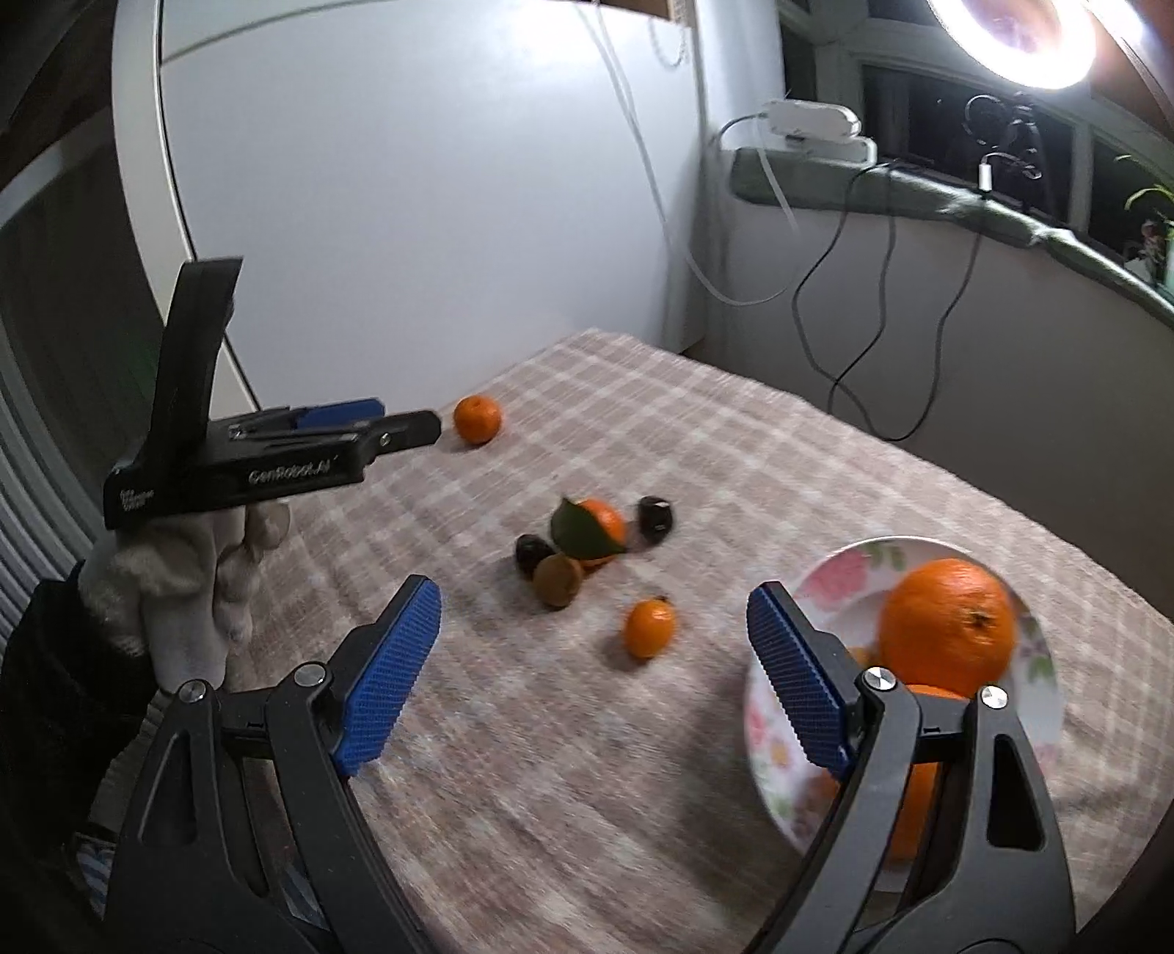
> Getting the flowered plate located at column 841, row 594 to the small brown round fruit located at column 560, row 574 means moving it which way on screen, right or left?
left
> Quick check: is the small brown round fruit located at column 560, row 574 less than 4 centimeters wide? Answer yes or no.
Yes.
